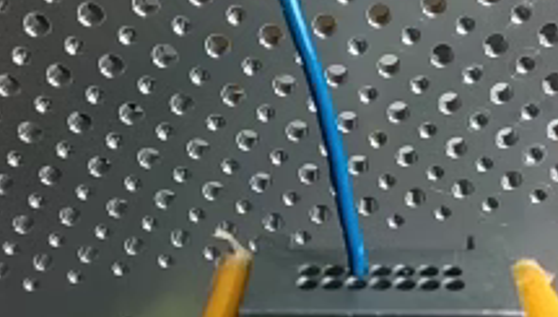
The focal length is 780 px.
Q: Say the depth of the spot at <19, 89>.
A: Relative to the camera, the spot at <19, 89> sits at a depth of 12.0 inches.
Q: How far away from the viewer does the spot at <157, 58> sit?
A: The spot at <157, 58> sits 11.6 inches from the camera.
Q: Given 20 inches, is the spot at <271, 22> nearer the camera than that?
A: yes
